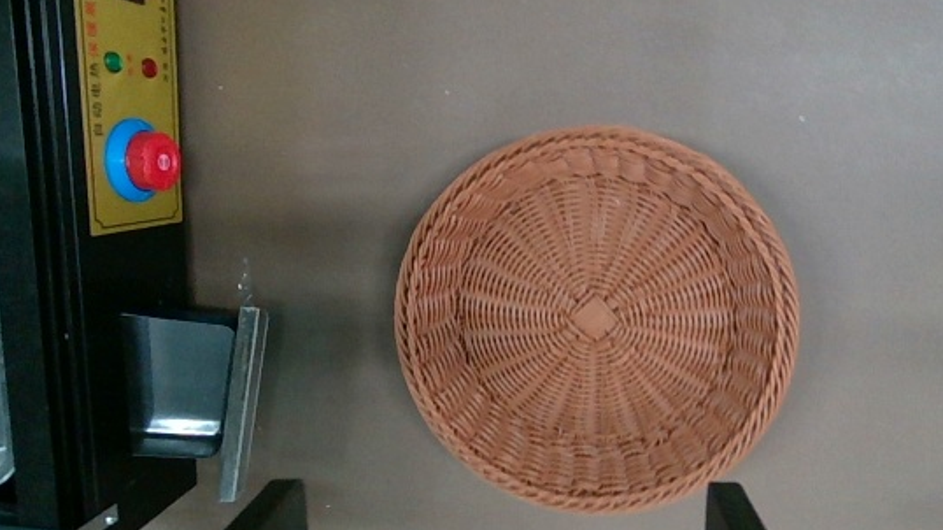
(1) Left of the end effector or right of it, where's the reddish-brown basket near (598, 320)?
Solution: right
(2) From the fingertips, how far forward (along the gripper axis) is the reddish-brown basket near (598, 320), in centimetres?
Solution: 36.4 cm
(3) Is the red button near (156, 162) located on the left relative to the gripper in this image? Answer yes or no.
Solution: yes
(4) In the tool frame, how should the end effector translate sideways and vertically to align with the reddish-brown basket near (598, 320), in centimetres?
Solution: right 4.2 cm; down 4.4 cm
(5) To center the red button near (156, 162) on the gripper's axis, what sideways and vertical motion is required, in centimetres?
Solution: left 27.2 cm; up 7.8 cm
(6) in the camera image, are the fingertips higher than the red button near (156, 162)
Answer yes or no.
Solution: no
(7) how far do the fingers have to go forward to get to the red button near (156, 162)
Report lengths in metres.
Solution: 0.331 m
